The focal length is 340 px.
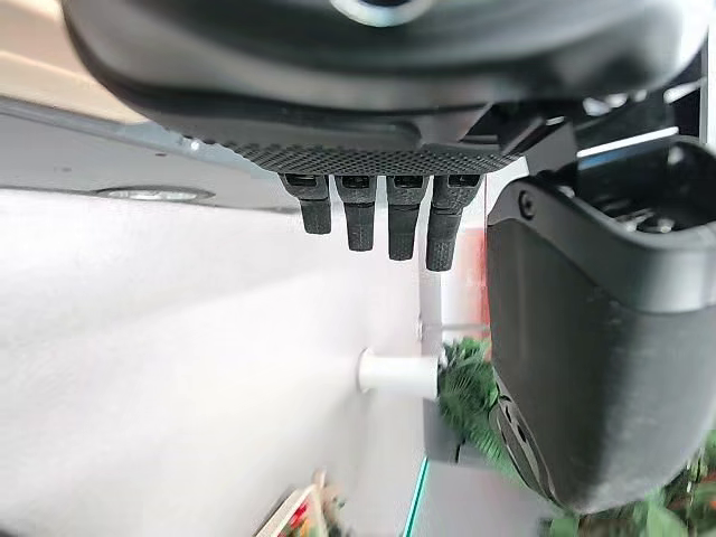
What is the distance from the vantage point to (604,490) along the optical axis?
0.061 meters

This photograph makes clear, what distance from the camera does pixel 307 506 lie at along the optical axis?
3.876ft

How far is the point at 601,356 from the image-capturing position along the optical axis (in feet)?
0.171

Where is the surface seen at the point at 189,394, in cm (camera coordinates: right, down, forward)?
(-45.9, 28.4, 84.0)

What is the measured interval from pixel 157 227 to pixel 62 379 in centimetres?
35.2

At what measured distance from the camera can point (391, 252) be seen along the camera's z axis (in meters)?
0.198

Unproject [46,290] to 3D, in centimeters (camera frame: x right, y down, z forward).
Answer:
(-56.8, 1.8, 58.1)

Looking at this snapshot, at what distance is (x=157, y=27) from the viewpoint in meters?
0.041

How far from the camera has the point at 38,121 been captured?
21.6 centimetres

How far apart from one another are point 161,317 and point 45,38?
2.429ft

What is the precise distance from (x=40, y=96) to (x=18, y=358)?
1.870 ft

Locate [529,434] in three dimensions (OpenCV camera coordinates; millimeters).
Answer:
(36, 36, 80)

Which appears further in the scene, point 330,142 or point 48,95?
point 48,95

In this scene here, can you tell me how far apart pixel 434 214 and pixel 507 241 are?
90 mm

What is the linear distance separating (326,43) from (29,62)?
0.716ft

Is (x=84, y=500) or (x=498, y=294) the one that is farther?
(x=84, y=500)

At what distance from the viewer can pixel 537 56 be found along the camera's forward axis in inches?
1.60

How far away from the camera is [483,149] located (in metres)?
0.067

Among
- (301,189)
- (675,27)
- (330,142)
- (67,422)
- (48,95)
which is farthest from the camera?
(67,422)

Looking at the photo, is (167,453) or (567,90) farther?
(167,453)

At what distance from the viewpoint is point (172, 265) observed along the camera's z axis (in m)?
0.812

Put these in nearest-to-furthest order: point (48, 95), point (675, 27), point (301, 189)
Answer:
point (675, 27) → point (301, 189) → point (48, 95)
